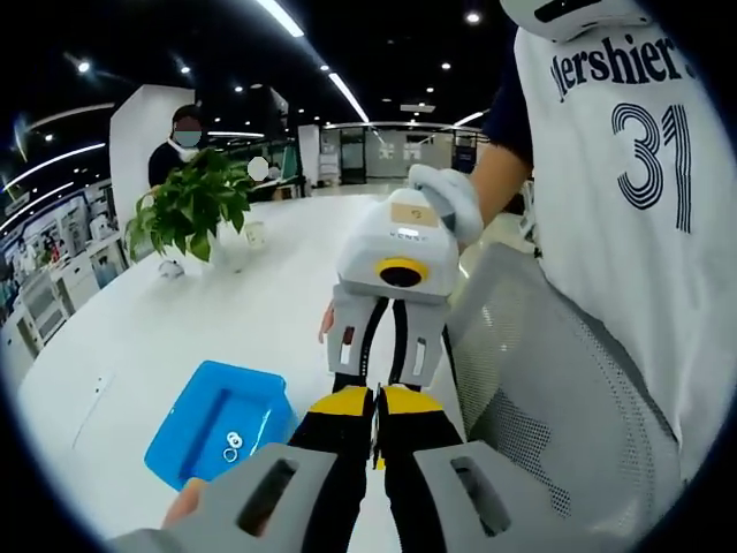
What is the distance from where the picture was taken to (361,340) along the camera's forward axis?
0.166 m

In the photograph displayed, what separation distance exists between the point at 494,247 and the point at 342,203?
1.180 metres

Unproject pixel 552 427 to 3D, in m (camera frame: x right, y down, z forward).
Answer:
(0.195, 0.163, 0.171)

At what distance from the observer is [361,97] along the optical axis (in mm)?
4148

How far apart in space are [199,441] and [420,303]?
0.960 ft

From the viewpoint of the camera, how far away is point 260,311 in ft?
1.406

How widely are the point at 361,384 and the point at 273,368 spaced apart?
209 millimetres

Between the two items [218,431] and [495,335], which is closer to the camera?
[218,431]

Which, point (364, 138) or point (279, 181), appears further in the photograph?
point (364, 138)

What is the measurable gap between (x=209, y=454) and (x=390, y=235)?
11.61 inches

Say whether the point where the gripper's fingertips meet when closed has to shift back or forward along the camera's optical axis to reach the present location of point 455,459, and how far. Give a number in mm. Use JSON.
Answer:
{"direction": "back", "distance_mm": 63}

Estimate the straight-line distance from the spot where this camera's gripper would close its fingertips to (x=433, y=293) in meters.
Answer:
0.070

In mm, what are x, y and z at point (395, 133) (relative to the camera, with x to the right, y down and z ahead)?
(563, -3531, 5155)

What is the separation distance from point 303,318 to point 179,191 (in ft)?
1.476

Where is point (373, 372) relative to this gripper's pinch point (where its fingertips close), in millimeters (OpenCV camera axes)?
(-2, 67, 190)

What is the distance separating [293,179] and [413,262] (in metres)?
1.778

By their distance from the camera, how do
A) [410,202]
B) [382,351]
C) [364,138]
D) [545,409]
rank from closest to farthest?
[410,202]
[545,409]
[382,351]
[364,138]

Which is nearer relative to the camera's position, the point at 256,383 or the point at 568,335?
the point at 568,335

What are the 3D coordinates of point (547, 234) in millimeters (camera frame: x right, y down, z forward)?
(194, -49, 216)

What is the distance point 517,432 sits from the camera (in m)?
0.206

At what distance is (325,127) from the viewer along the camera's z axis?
17.395ft

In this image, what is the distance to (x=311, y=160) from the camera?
571.3 cm

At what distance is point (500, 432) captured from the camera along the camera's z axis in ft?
0.731

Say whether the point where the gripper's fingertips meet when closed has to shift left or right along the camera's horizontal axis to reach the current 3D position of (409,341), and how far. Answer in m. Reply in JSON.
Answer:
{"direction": "right", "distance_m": 0.022}

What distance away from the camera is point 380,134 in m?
5.179

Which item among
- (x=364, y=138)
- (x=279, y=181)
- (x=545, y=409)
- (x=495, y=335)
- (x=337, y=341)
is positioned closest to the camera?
(x=337, y=341)

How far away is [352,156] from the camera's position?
5570mm
